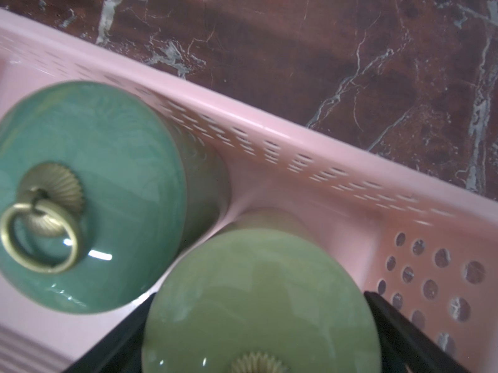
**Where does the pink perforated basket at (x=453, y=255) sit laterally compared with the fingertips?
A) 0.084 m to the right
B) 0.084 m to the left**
A) 0.084 m to the right

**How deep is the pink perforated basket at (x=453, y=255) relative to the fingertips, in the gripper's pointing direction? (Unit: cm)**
0.9 cm

